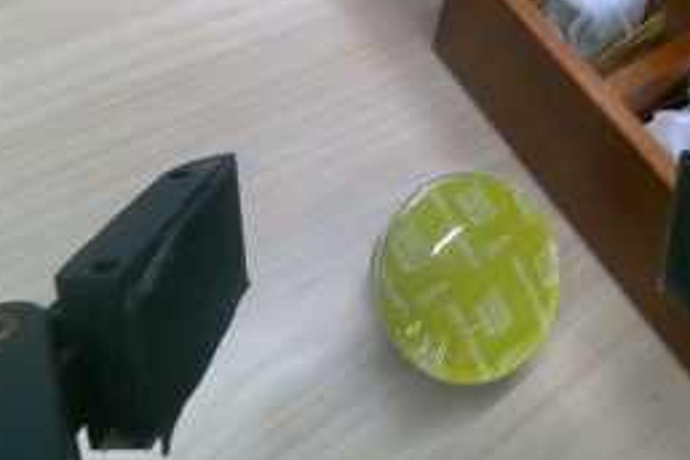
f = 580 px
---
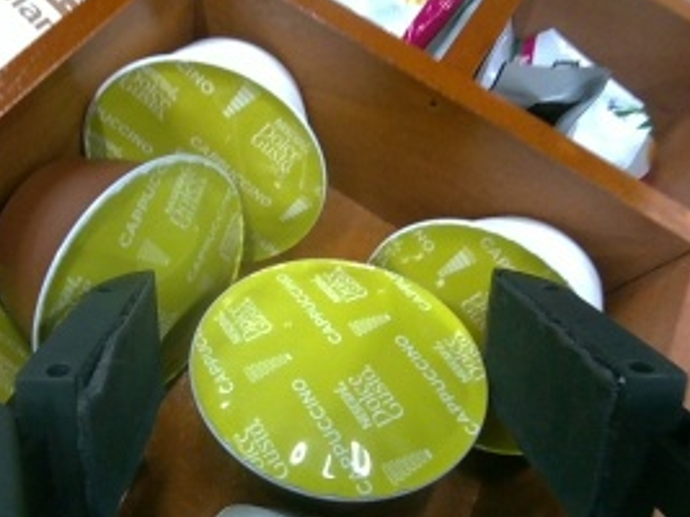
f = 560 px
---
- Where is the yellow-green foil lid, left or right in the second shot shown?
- Left.
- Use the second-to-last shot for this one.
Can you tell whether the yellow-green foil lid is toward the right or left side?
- Right.
